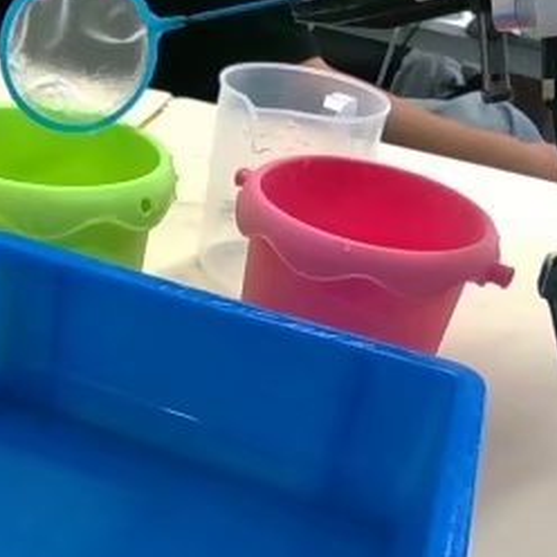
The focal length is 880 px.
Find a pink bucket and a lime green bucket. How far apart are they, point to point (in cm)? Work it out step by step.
Pink bucket: pixel (369, 248), depth: about 33.5 cm
Lime green bucket: pixel (68, 189), depth: about 38.3 cm
Gap in the image plane: about 12.5 cm
Depth gap = 38.3 - 33.5 = 4.8 cm
Total distance = sqrt(gap in the image plane^2 + depth gap^2) = sqrt(12.5^2 + 4.8^2) = 13.4 cm
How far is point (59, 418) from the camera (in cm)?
35.7
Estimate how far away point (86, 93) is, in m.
0.420
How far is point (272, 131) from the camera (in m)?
0.444
